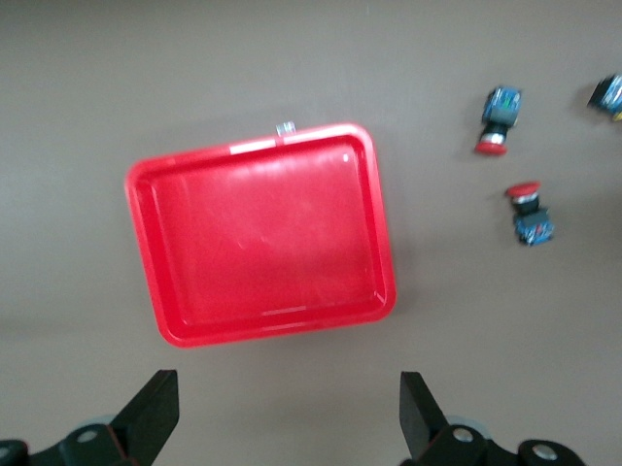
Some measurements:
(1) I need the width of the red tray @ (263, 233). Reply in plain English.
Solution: The red tray @ (263, 233) has a width of 13.0 in.
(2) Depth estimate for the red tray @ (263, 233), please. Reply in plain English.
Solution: From where the picture was taken, the red tray @ (263, 233) is about 20.6 in away.
